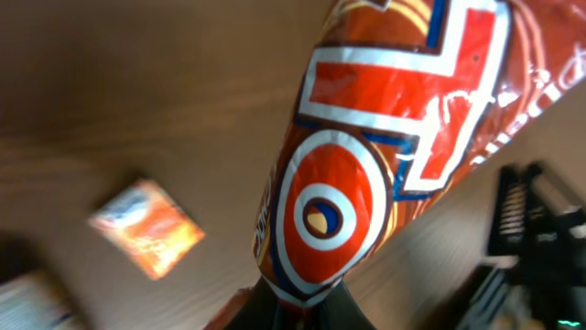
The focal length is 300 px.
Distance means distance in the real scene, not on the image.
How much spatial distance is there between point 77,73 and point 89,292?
0.639 ft

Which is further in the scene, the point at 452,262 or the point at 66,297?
the point at 452,262

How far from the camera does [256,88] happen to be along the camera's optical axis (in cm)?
36.2

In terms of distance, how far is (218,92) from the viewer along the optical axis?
33.6cm

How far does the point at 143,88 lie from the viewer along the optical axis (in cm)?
29.8

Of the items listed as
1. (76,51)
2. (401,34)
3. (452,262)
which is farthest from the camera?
(452,262)

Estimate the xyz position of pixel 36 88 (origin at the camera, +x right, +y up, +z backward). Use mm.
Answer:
(-224, 66, -255)

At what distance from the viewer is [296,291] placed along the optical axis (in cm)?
6.8

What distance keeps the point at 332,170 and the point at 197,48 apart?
1.062ft

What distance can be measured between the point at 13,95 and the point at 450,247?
0.574 m

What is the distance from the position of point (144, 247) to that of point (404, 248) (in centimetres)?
33.9

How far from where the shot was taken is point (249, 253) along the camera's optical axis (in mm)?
318

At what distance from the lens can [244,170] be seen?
33.3cm

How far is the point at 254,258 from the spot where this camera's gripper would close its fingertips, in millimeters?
237

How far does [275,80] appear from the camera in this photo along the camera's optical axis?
1.236 feet

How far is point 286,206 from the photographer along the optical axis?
68mm

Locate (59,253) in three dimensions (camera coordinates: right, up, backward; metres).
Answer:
(-0.192, -0.072, -0.241)

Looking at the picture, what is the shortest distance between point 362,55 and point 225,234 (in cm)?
27.8

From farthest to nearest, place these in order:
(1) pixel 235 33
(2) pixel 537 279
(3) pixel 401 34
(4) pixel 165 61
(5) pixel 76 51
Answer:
(1) pixel 235 33, (4) pixel 165 61, (5) pixel 76 51, (2) pixel 537 279, (3) pixel 401 34

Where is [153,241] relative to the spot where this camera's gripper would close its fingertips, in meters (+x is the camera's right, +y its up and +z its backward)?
(-0.129, -0.036, -0.177)

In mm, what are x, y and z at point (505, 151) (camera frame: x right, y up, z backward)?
(448, 29, -626)

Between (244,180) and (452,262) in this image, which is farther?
(452,262)

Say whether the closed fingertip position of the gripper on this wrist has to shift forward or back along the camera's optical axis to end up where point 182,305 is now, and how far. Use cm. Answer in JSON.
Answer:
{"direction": "forward", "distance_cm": 18.2}

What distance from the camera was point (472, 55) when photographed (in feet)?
0.199

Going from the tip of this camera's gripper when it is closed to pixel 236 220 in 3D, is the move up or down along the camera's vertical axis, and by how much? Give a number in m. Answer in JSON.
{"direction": "down", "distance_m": 0.025}

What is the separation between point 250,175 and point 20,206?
0.198m
